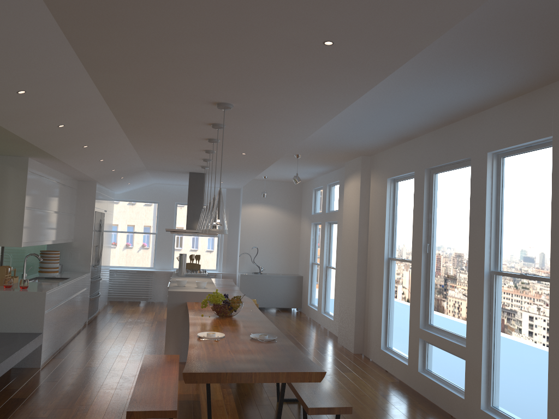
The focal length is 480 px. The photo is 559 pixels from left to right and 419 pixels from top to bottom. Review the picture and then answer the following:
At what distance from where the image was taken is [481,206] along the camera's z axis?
4120 millimetres

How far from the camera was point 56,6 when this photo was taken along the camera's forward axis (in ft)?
7.15

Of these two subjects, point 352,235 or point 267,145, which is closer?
point 267,145

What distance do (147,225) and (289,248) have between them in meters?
3.13

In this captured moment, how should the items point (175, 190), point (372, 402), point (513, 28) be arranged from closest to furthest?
1. point (513, 28)
2. point (372, 402)
3. point (175, 190)

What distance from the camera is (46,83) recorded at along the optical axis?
3067mm

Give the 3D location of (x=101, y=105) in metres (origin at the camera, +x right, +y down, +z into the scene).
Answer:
(-1.41, -0.83, 3.84)

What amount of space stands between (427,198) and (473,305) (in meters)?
1.37

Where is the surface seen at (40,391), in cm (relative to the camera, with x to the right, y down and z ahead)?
(-220, 168, 446)

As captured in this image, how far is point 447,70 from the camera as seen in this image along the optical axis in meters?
3.24

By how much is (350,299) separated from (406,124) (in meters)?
2.94

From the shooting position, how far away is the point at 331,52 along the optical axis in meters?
2.55

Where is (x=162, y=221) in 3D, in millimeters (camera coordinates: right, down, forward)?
(-2536, 266, 10483)

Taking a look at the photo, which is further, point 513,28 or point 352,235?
point 352,235

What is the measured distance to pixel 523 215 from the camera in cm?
377

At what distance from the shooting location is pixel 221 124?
171 inches

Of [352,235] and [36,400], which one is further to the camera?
[352,235]

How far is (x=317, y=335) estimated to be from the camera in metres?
7.68

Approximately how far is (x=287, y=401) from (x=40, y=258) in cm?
392

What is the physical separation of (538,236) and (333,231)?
505 cm

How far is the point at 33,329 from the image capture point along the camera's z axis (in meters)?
5.22

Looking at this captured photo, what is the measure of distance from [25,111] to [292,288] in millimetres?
7222

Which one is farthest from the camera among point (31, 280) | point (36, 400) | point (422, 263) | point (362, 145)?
point (31, 280)
